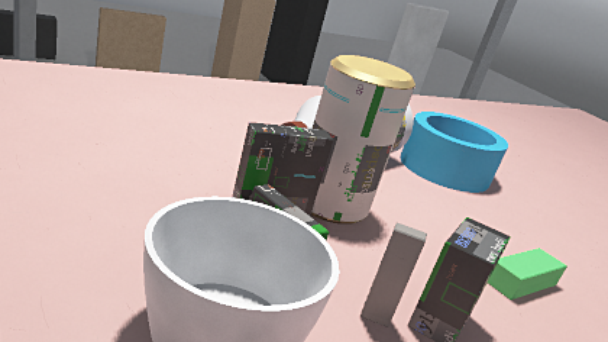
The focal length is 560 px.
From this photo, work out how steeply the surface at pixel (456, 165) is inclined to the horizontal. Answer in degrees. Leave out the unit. 90
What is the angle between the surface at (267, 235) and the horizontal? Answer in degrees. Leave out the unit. 83
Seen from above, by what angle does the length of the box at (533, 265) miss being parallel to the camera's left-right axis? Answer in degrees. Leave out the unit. 37
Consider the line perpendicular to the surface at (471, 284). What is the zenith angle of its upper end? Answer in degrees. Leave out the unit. 89
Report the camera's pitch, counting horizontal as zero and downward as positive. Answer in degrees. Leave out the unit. 23
